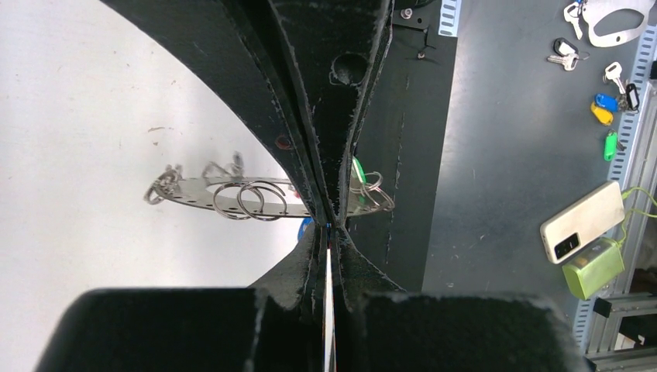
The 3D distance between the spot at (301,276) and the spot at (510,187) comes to 52.2 centimetres.
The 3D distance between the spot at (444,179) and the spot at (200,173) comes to 33.1 centimetres.
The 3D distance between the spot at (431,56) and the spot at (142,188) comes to 39.7 centimetres.
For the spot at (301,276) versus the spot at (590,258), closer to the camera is the spot at (301,276).
